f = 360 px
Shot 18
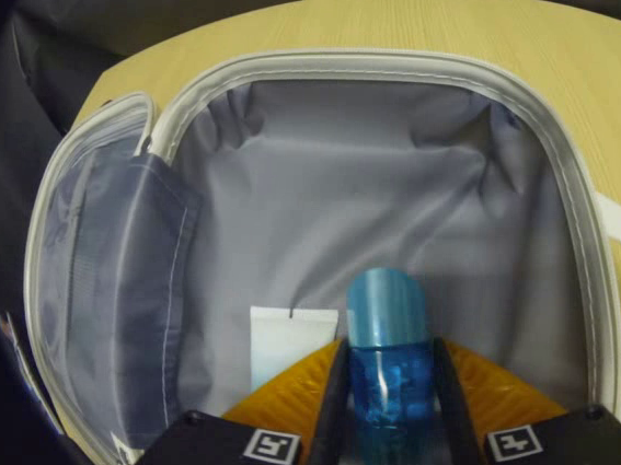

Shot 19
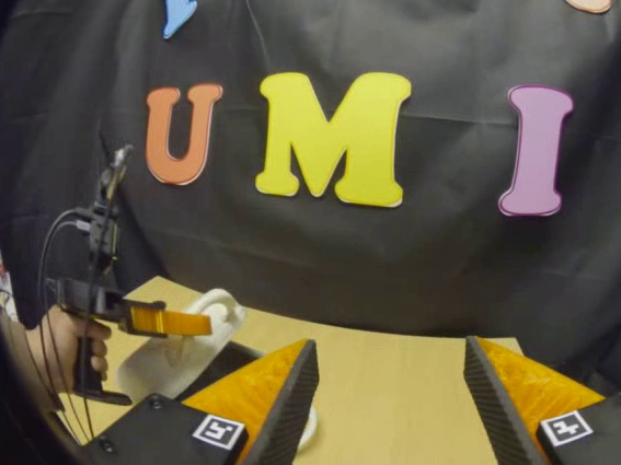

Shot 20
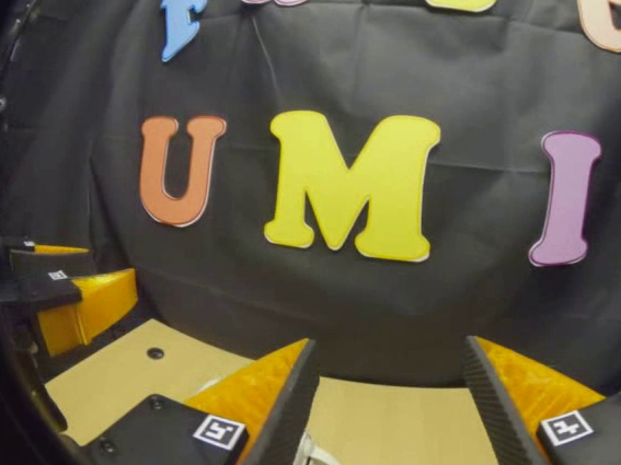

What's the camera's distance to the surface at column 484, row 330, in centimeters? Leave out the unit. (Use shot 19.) 75.1
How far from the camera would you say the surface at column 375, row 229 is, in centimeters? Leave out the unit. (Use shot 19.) 72.3
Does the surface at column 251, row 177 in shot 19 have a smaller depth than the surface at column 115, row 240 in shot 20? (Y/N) Y
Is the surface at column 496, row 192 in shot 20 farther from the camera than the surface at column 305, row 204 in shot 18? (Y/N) Y
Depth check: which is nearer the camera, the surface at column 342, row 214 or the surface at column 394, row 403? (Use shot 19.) surface at column 394, row 403
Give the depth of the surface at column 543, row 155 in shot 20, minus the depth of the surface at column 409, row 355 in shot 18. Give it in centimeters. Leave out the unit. 41.2
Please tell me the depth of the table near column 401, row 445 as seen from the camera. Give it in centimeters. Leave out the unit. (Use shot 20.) 52.6
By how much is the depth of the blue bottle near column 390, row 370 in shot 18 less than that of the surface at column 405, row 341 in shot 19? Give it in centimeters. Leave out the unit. 66.1
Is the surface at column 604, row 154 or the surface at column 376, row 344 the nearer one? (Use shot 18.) surface at column 376, row 344
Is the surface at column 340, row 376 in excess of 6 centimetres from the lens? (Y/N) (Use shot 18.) Y
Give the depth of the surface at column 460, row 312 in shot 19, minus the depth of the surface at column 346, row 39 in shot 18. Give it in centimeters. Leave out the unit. 47.4
